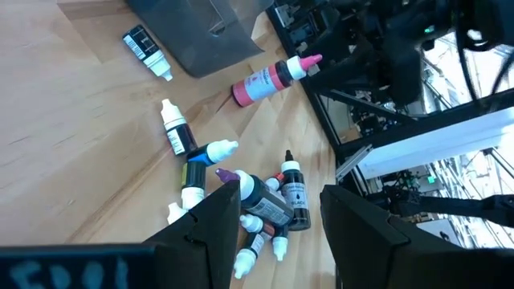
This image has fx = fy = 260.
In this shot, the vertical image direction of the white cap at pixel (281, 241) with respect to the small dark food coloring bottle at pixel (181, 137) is down.
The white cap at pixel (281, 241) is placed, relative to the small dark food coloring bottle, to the right in this shot.
